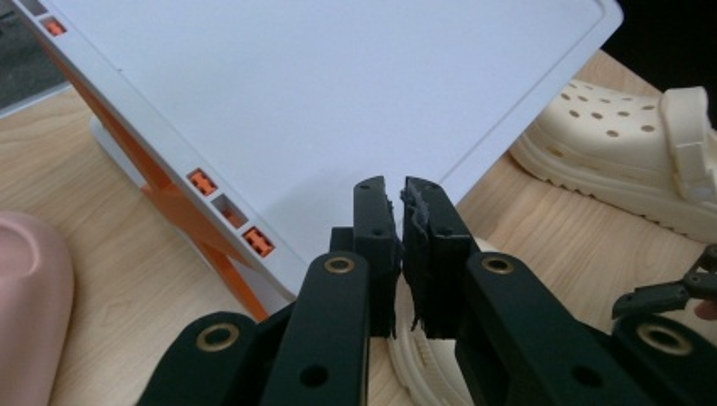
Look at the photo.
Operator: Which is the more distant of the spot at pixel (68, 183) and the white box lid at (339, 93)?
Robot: the spot at pixel (68, 183)
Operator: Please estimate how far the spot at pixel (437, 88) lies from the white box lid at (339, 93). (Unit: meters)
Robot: 0.042 m
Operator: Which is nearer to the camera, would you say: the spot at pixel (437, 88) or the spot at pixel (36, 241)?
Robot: the spot at pixel (437, 88)
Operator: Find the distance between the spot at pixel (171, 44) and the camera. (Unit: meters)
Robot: 0.137 m
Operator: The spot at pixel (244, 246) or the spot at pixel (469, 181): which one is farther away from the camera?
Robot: the spot at pixel (469, 181)
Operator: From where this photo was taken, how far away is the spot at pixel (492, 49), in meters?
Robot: 0.171 m
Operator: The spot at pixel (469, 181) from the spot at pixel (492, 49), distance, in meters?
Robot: 0.077 m
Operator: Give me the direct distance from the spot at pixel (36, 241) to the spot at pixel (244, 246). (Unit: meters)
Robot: 0.198 m
